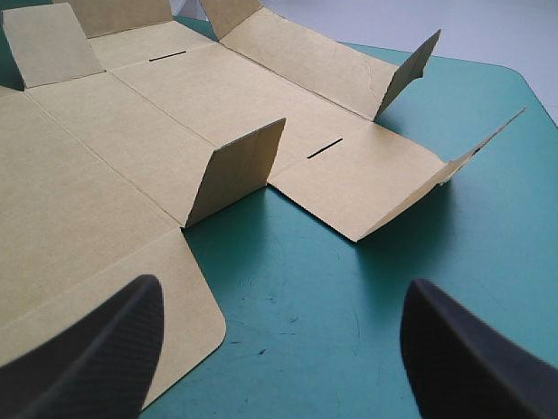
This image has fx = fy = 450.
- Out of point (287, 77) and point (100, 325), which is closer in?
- point (100, 325)
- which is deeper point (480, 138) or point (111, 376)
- point (480, 138)
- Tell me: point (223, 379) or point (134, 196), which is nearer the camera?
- point (223, 379)
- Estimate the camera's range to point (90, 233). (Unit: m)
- 0.339 m
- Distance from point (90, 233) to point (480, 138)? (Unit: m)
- 0.428 m
